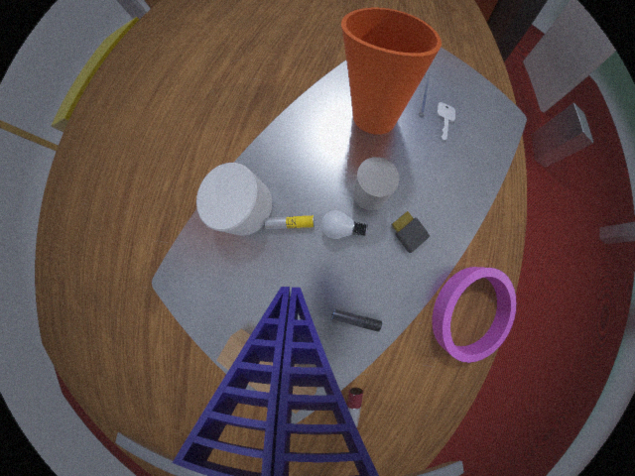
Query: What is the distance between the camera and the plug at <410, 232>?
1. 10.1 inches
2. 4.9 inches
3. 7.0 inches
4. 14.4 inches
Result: 3
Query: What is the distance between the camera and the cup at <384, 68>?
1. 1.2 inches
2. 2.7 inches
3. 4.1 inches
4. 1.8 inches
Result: 3
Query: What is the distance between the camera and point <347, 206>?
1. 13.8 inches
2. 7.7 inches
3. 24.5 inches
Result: 2
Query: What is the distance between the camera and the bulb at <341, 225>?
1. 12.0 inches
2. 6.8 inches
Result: 2
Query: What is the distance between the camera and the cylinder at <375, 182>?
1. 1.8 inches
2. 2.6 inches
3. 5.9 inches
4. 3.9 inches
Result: 3
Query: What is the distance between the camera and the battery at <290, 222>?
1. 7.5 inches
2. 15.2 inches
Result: 1
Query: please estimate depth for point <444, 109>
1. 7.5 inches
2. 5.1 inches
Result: 1
